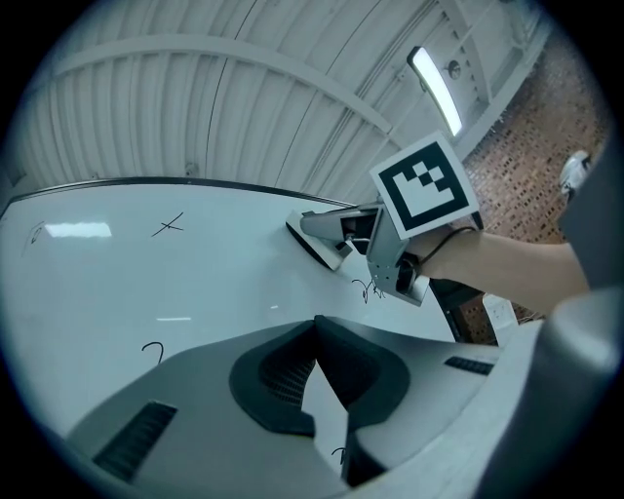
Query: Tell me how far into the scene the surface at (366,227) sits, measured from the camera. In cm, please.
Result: 13.6 centimetres.
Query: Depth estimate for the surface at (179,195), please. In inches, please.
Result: 6.8 inches.
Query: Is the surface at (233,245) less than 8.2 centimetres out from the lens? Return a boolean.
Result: False
